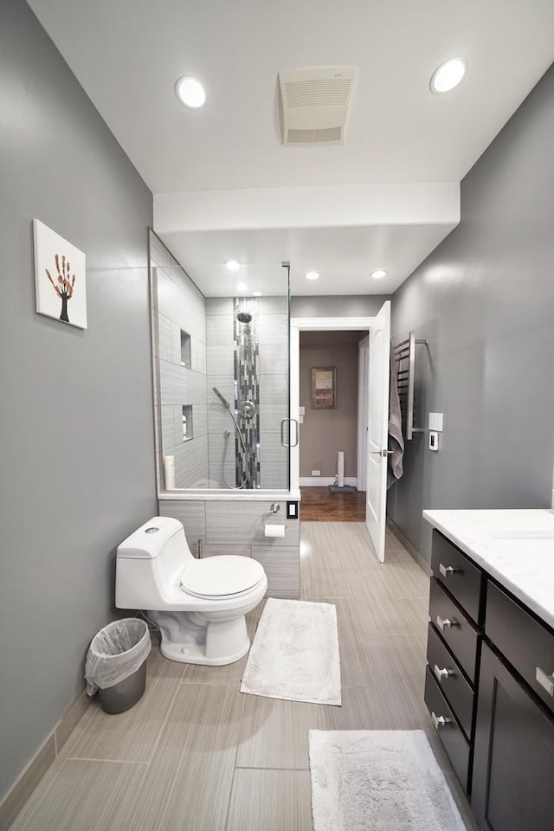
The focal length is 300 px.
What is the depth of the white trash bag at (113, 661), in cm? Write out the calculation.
Edge pixels: (84, 675), (149, 633)
Real size ≈ 33.4 cm
Apparent size = sqrt((149 - 84)^2 + (675 - 633)^2) = 77 px
Distance = focal length * real size / apparent size = 300 * 33.4 / 77 = 130.1 cm
